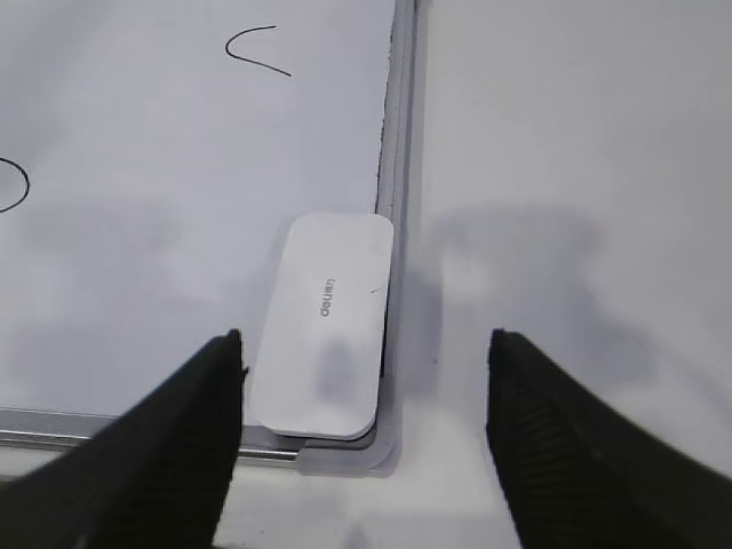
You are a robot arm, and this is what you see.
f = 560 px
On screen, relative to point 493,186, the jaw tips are lower.
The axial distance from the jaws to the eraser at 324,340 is 14.1cm.
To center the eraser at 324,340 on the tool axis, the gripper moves 1.7cm to the left and 8.4cm down.
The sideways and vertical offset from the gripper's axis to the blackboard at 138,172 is 14.9cm to the left and 3.7cm down.
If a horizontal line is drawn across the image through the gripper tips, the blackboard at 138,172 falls above it.
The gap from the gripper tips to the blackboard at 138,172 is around 32.1cm.
